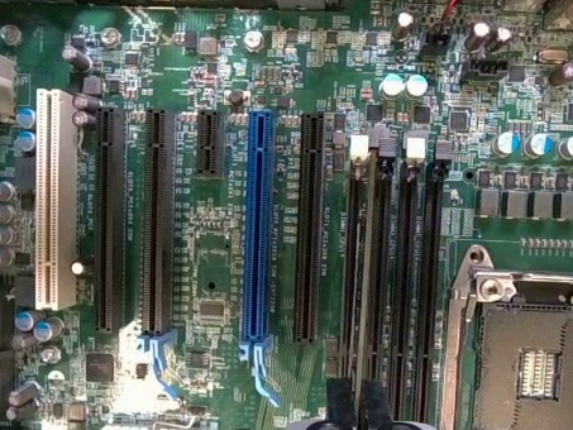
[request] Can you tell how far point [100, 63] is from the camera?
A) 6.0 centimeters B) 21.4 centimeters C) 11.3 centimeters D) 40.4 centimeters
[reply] B)
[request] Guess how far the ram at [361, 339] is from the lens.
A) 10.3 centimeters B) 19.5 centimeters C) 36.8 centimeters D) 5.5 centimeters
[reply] B)
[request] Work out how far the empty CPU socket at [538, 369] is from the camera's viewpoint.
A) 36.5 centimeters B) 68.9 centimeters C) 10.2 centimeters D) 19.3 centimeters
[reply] D)
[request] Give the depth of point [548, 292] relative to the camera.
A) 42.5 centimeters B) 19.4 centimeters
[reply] B)
